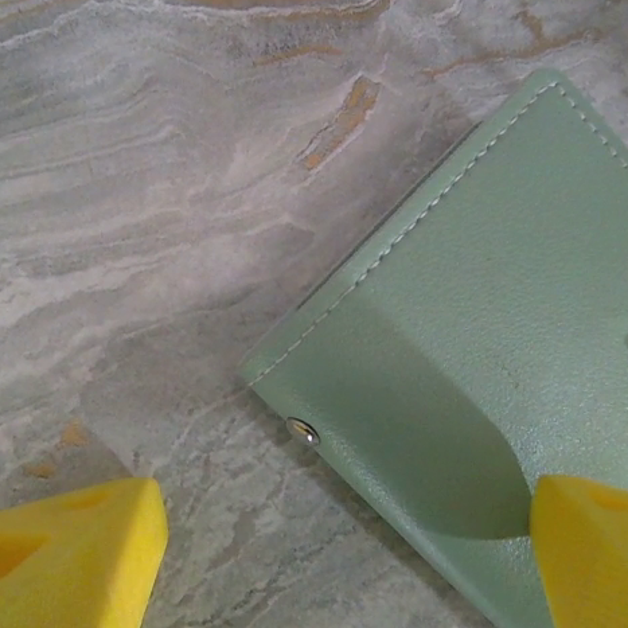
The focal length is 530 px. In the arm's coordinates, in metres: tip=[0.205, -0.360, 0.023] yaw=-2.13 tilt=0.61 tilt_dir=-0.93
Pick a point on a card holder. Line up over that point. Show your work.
Card holder: pixel (531, 320)
Going straight down, the gripper lands at: (333, 492)
Error right in the image ~ 0.031 m
Error up in the image ~ 0.033 m
Image right, in the arm's axes = (cos(yaw), sin(yaw)) = (cos(-2.13), sin(-2.13)) = (-0.531, -0.848)
Image up, in the arm's axes = (-sin(yaw), cos(yaw)) = (0.848, -0.531)
Move = error right * image right + error up * image up = 0.031 * (-0.531, -0.848) + 0.033 * (0.848, -0.531) = (0.012, -0.044) m
Goal = tip + move = (0.205, -0.360) + (0.012, -0.044) = (0.217, -0.404) m
Distance to move = sqrt(0.012**2 + (-0.044)**2) = 0.046 m
Lined up before moving (within 0.02 m)? 0.046 >= 0.02, so no
